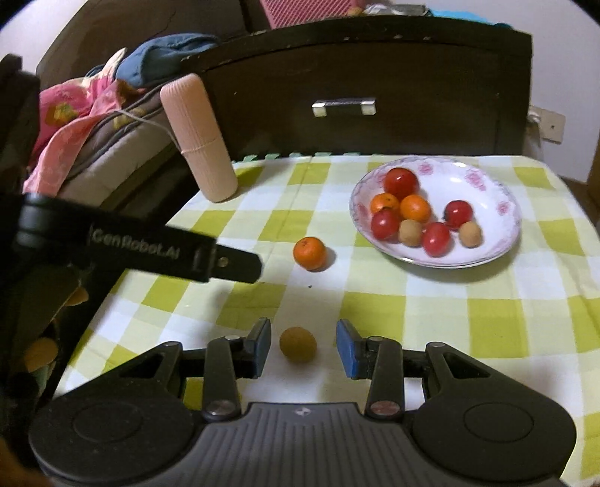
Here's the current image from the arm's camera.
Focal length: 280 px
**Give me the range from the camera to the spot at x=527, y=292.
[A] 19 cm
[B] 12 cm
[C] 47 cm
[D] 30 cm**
A

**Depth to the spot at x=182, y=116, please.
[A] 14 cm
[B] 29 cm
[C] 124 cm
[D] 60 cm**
B

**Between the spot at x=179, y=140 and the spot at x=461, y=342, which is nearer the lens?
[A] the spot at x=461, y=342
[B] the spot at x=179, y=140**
A

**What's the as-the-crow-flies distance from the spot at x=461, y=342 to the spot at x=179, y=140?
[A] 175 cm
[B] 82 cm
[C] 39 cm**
C

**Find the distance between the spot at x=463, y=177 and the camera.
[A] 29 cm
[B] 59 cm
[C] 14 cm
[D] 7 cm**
A

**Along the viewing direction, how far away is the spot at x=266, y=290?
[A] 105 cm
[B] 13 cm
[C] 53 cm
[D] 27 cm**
D

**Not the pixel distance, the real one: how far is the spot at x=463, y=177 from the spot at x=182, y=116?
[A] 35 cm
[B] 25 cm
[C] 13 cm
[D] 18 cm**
A

